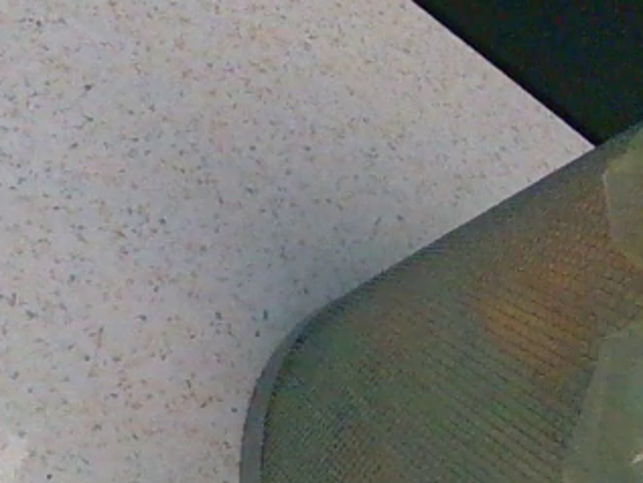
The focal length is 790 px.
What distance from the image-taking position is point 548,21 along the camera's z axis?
0.555 metres

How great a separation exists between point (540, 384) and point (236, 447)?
172 mm

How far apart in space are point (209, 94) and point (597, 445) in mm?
292

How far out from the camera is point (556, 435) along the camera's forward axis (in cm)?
21.4

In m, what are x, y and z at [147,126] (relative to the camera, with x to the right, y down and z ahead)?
(-0.086, -0.056, 0.384)

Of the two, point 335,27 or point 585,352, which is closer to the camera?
point 585,352

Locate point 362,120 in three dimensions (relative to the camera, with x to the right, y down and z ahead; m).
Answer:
(0.023, -0.070, 0.479)

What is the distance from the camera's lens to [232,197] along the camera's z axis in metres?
0.400

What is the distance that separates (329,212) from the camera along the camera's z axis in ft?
1.435

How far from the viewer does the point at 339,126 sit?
466 millimetres

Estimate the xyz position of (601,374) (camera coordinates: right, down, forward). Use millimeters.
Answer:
(62, 30, 182)

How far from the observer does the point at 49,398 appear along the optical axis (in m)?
0.308

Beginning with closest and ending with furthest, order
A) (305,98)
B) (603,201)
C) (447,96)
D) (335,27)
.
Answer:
(603,201) < (305,98) < (335,27) < (447,96)

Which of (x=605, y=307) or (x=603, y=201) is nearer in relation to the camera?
(x=605, y=307)

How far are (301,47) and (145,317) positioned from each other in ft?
0.664

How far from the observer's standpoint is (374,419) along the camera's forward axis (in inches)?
11.16

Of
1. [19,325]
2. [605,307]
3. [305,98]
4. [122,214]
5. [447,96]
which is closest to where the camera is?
[605,307]

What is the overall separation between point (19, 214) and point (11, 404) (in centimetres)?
8.2

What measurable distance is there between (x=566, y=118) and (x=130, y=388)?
41.6cm

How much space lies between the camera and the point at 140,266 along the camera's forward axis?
355 millimetres

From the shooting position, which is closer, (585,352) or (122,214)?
(585,352)

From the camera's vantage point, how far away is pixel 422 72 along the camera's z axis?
0.531 metres

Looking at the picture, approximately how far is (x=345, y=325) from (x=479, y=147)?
242 mm
